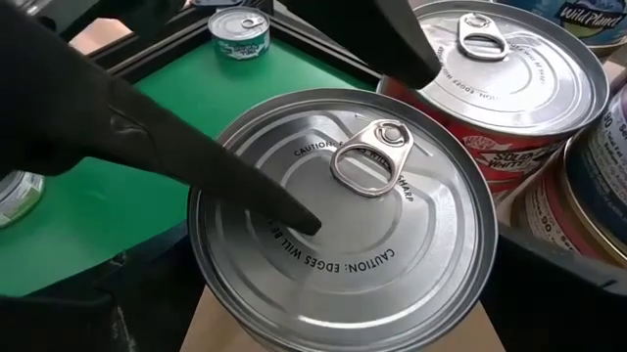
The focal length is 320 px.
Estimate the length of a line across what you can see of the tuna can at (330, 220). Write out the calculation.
Real size ~ 8.1 cm
Opposite edges: (189, 220), (495, 220)
Size in the image = 495 - 189 = 306 px
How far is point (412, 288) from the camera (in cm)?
7.6
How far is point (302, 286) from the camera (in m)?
0.076
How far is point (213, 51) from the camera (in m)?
0.449
